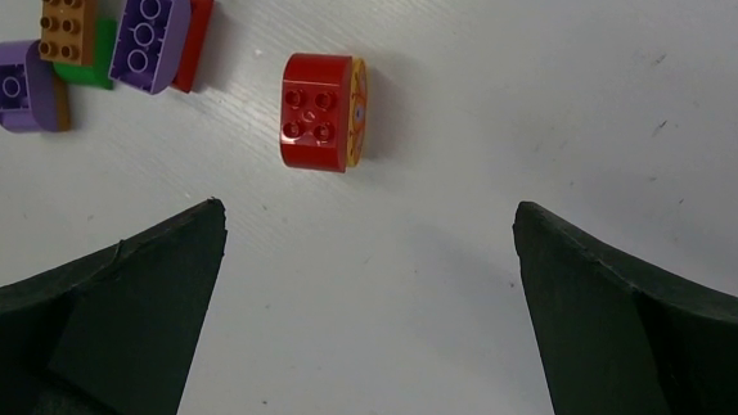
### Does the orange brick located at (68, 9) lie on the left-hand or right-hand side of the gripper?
left

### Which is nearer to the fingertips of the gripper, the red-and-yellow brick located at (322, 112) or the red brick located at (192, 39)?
red-and-yellow brick

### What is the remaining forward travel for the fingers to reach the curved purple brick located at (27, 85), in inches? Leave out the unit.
6.1

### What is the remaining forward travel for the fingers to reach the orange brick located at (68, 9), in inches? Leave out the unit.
7.2

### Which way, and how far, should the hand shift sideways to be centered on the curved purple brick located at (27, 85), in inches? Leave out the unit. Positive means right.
-8.9

